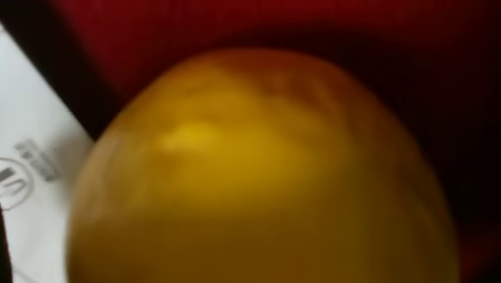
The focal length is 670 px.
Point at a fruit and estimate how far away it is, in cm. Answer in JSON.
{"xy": [263, 194], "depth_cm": 9.8}
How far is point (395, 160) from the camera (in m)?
0.111
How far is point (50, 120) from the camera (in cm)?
13.3
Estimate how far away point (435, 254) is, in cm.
11.0
